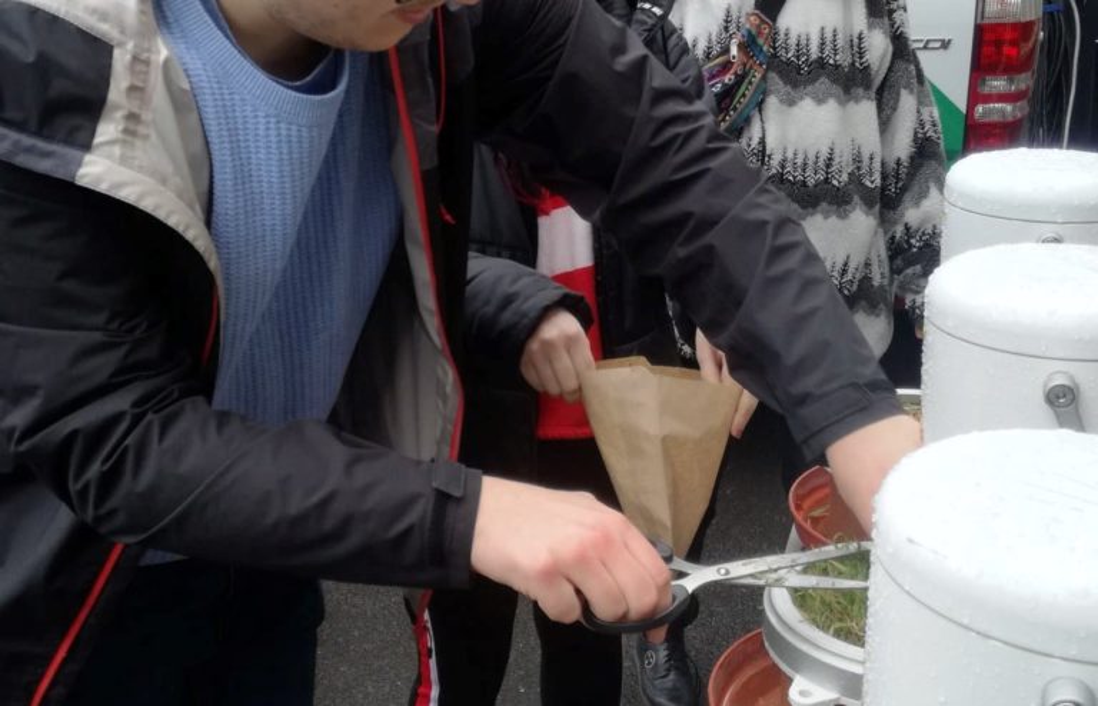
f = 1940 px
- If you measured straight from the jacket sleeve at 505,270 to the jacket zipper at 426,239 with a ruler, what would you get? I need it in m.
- 0.31 m
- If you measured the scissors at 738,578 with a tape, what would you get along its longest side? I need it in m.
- 0.22 m
